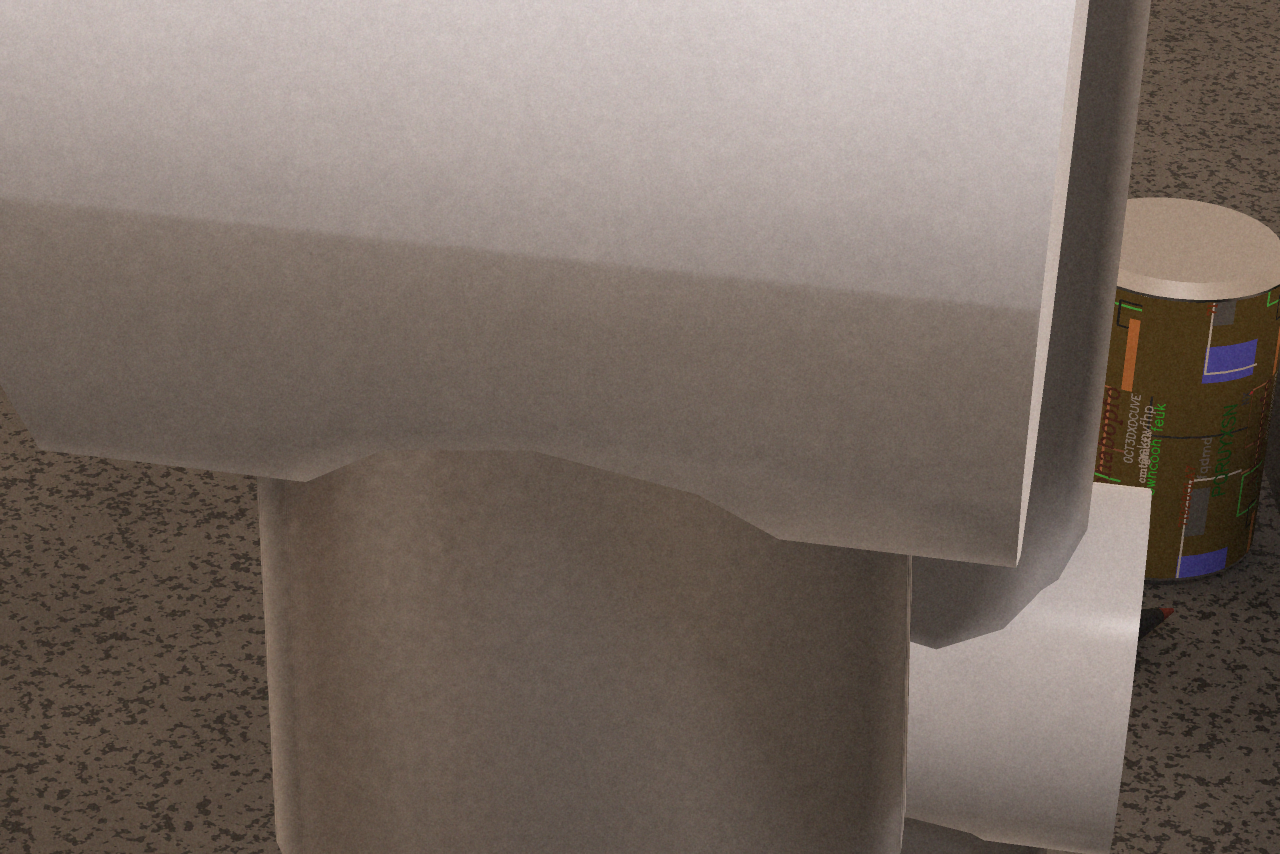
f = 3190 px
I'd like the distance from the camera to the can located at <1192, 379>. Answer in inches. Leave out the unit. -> 39.7
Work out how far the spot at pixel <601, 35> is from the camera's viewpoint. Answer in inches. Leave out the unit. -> 8.8
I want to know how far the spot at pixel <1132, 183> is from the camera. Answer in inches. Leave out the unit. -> 52.9
